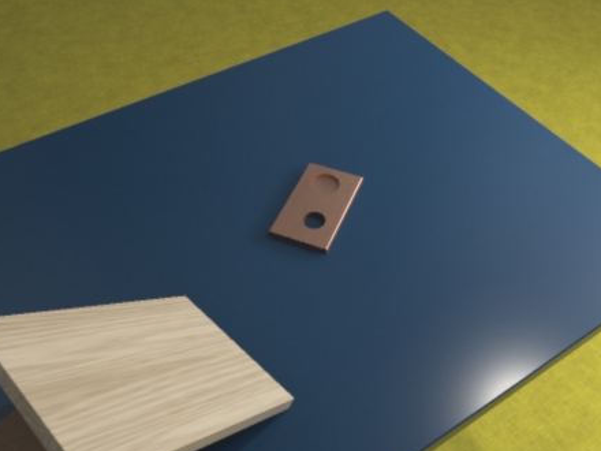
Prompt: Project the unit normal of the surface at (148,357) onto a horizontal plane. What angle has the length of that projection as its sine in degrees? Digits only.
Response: 44

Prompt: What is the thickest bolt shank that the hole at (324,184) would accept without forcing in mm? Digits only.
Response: 38

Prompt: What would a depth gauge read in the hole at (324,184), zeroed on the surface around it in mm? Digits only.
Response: 7

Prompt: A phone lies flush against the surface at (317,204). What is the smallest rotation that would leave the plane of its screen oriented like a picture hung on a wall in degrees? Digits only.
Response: 89

